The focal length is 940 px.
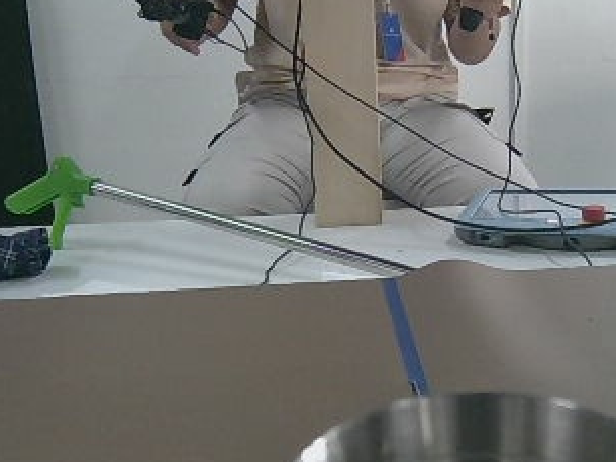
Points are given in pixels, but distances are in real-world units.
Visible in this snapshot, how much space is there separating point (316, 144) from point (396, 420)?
1034mm

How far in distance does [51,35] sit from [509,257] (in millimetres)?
1725

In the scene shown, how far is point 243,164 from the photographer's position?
1513 mm

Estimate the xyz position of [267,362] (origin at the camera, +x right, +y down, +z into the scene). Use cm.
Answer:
(-2.3, 7.7, 54.9)

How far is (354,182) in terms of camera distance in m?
1.285

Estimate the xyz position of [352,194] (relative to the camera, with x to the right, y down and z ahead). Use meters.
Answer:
(0.061, -0.049, 1.288)

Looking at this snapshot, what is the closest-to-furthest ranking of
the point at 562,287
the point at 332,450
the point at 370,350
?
the point at 332,450 < the point at 370,350 < the point at 562,287

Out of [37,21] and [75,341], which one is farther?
[37,21]

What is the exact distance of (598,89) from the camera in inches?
102.09

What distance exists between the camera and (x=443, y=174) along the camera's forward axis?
1.545 m

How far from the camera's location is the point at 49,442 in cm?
46.6

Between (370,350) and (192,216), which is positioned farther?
(192,216)

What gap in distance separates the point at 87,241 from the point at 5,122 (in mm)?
1273

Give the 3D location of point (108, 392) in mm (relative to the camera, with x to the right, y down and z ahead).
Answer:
(-108, 89, 523)

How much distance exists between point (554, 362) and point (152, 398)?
22.3 cm

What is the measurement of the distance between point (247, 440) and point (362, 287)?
0.809 feet

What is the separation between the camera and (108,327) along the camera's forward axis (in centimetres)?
62.8

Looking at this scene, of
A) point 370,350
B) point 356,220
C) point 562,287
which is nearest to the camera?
point 370,350

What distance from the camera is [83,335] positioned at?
618mm

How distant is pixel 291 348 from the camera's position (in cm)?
56.8

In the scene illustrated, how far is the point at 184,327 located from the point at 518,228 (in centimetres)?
61.2

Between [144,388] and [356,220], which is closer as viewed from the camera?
[144,388]

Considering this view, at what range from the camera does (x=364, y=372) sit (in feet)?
1.724
